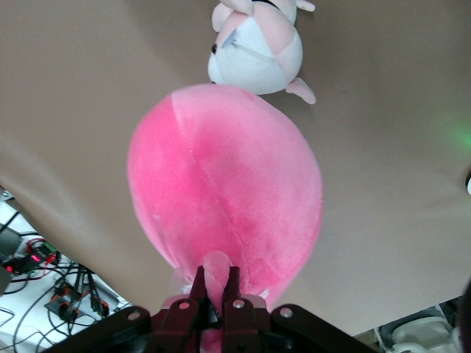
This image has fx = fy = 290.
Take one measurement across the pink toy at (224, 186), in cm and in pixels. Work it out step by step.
Real size ~ 11.9 cm
Edges: (198, 265), (256, 95)
Size in the image = sqrt((256 - 198)**2 + (265 - 95)**2) = 180 px
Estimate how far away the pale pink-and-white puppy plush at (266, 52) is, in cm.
33.1
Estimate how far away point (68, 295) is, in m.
0.68
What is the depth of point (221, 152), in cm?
17.5
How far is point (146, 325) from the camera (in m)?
0.11
